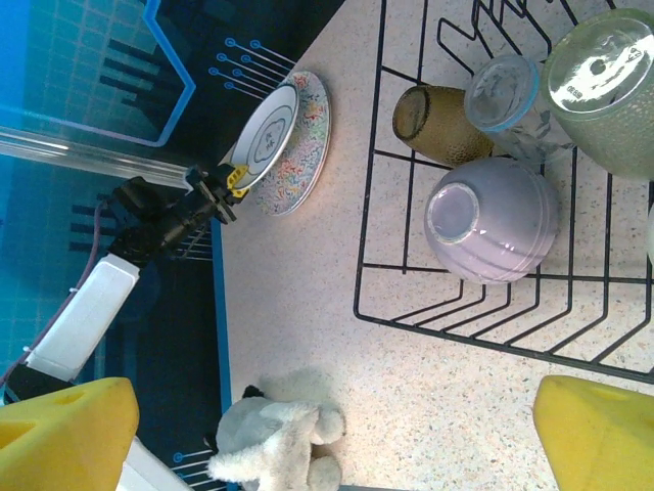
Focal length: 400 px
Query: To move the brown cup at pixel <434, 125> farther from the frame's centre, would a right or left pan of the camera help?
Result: left
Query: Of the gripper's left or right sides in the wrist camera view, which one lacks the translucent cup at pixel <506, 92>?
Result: left
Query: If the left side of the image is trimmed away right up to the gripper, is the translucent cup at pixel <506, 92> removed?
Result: no
